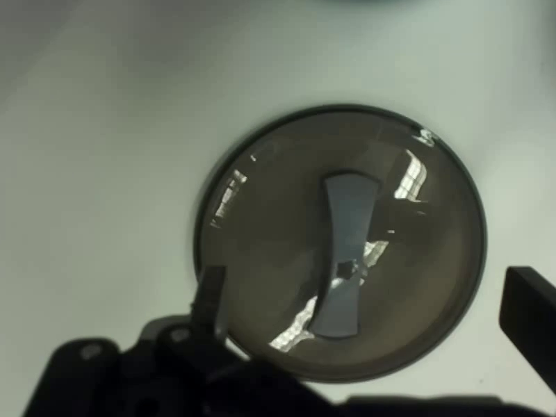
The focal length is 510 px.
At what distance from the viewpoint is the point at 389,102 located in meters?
0.186

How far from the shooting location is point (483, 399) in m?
0.098

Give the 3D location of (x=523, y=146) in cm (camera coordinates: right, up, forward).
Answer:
(9.1, 2.3, 19.2)

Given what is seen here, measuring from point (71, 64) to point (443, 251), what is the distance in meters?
0.154

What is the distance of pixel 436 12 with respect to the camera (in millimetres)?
178

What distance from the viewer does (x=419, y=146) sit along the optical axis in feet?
0.622

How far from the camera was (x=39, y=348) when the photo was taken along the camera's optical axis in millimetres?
206

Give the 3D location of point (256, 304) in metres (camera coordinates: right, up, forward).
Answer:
(-0.009, -0.038, 0.202)

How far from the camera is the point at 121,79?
0.583 feet

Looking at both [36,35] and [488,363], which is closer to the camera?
[36,35]

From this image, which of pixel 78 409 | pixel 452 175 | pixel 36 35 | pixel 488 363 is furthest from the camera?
pixel 488 363

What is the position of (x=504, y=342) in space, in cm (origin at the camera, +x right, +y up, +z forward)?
(9.5, -5.6, 21.5)

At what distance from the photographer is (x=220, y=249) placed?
19.6 centimetres

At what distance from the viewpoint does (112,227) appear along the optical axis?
0.193m

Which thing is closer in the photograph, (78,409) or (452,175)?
(78,409)

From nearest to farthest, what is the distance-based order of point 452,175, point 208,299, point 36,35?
1. point 208,299
2. point 36,35
3. point 452,175

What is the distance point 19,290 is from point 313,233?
118mm

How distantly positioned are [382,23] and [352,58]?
0.015 metres

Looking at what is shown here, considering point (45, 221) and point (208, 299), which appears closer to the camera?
point (208, 299)

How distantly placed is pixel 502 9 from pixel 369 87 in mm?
51

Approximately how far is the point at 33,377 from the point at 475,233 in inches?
7.47

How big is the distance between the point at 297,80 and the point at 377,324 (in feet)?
0.335

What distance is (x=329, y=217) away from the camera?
0.639 feet
